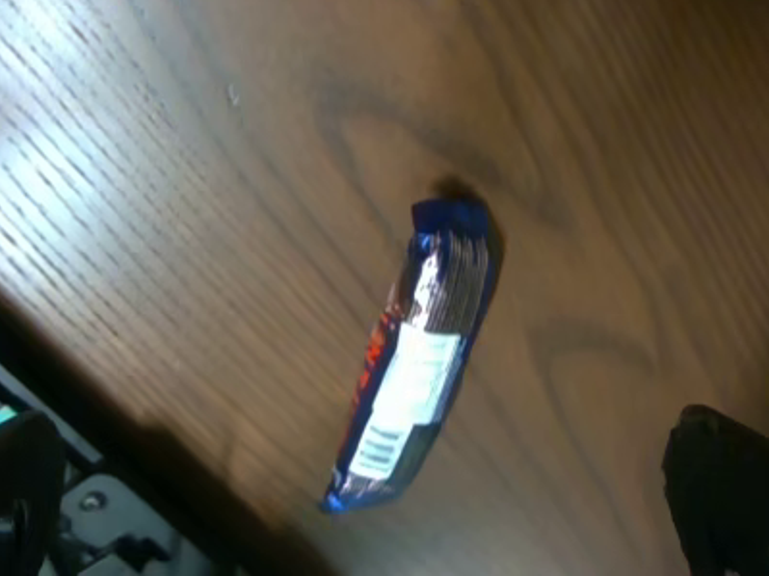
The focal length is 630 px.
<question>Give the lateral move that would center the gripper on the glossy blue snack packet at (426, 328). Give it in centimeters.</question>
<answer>Right 2.5 cm.</answer>
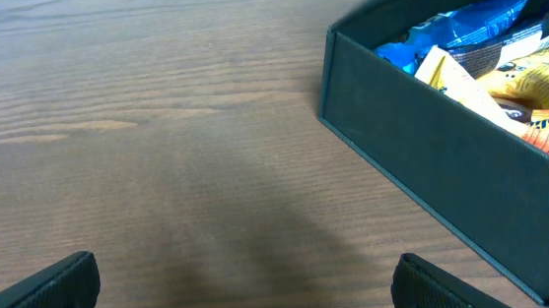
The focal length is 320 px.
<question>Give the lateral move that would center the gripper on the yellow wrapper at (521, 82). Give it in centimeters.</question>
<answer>Right 20.3 cm.</answer>
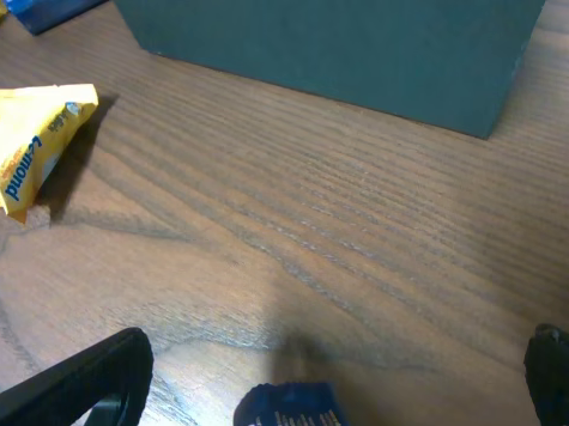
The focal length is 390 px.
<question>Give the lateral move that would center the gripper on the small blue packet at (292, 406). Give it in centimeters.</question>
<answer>Left 1.3 cm.</answer>
